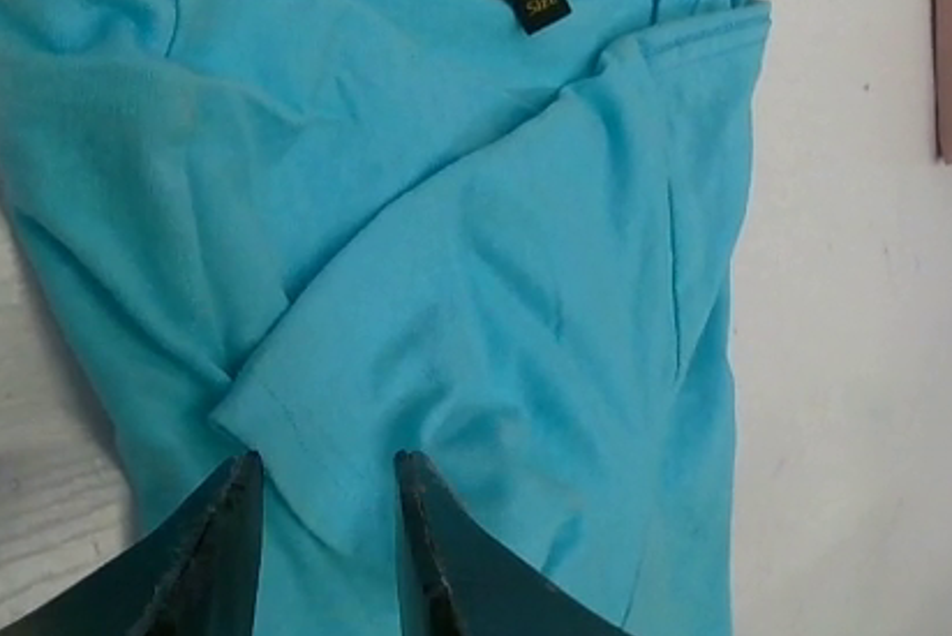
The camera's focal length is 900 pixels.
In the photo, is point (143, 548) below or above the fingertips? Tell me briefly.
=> Point (143, 548) appears below the fingertips in the photo.
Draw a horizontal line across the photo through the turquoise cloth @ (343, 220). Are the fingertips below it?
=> Yes.
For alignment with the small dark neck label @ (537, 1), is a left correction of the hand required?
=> No.
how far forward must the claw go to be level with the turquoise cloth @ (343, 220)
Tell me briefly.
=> The approach depth from the fingertips to the turquoise cloth @ (343, 220) is about 7.6 cm.
